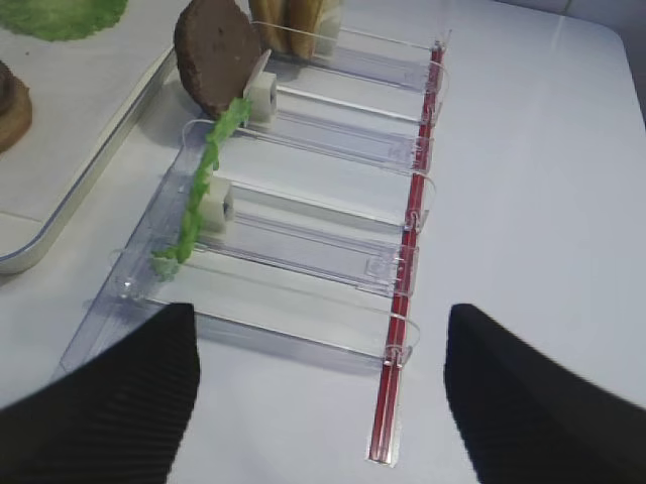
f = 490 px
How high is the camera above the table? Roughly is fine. ~0.28 metres
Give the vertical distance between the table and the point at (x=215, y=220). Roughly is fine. ~0.02 metres
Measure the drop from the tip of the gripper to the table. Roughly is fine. ~0.17 metres
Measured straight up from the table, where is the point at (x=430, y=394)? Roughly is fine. ~0.00 metres
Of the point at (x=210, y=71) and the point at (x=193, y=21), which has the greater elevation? the point at (x=193, y=21)
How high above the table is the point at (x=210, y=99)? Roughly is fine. ~0.04 metres
